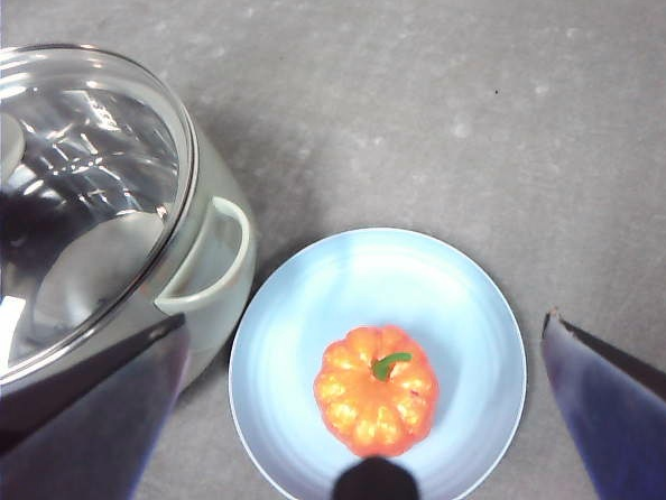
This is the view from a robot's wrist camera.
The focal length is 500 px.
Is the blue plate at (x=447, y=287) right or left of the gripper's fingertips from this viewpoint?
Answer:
Right
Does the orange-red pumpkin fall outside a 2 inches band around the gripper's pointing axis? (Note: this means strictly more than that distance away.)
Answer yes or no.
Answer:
Yes
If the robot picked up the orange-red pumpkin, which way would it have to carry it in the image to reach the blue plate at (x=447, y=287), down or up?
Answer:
Up
